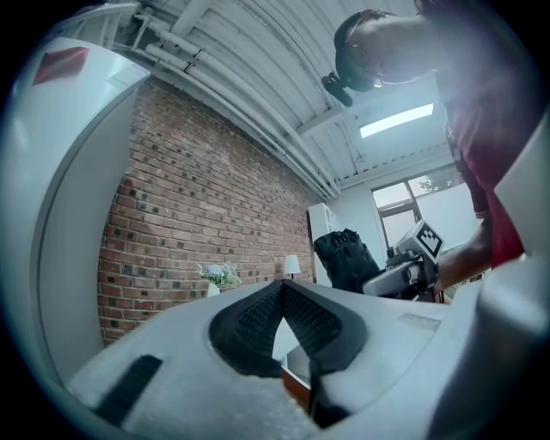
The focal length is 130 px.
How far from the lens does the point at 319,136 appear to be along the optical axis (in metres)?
1.932

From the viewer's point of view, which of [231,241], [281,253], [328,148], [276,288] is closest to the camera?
[276,288]

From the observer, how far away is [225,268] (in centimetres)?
63.8

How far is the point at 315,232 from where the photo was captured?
1.948 metres

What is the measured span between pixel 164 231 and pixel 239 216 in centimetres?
57.6

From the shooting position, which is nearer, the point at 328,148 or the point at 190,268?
the point at 190,268

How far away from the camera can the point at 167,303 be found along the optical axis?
507 mm

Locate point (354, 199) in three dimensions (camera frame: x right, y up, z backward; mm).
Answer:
(1856, 461, -2819)

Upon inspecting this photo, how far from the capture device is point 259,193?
4.431ft

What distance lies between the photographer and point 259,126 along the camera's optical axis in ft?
4.718

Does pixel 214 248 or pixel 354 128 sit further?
pixel 354 128

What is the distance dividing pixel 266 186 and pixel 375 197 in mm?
2602

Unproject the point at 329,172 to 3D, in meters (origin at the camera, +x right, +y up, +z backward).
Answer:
(1.158, 1.029, -2.646)

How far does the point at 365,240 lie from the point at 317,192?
4.906ft

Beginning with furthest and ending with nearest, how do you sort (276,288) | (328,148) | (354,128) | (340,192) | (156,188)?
(340,192) → (328,148) → (354,128) → (156,188) → (276,288)

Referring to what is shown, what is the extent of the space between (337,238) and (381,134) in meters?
2.863

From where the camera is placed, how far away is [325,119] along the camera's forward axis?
4.959 feet

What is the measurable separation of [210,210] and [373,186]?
10.826ft

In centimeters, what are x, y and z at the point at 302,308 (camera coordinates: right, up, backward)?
(1.8, -6.5, -8.1)

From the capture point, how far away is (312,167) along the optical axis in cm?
217.1

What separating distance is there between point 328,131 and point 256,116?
1276 mm

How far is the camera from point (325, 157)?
7.785ft

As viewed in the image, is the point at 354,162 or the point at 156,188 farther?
the point at 354,162
